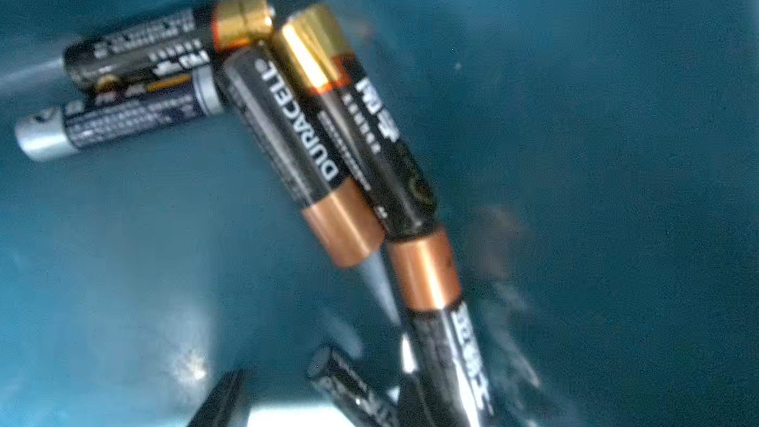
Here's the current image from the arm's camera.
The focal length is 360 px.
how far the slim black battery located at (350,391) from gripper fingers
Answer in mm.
5
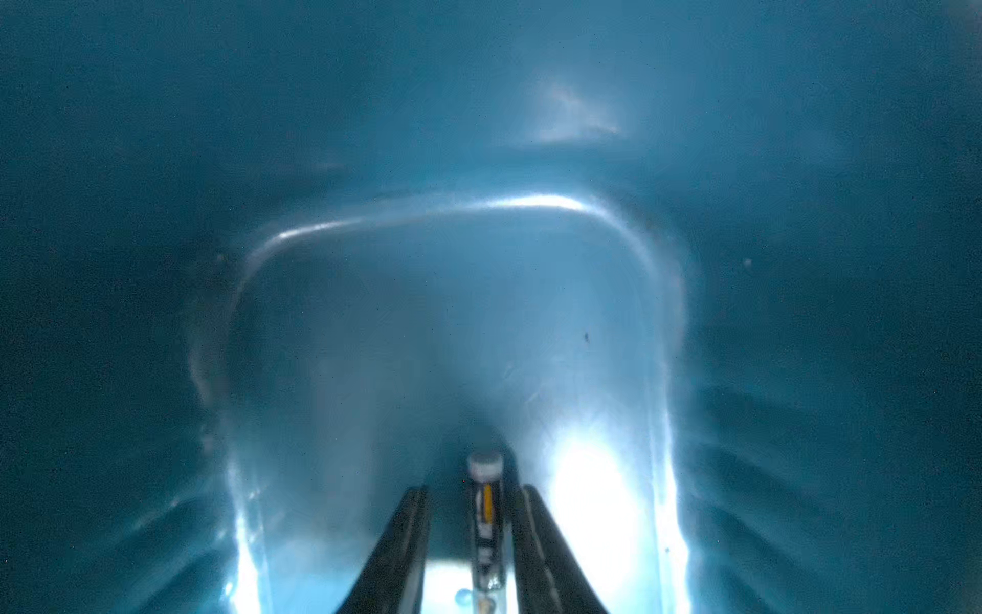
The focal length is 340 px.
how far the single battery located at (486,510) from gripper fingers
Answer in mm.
3
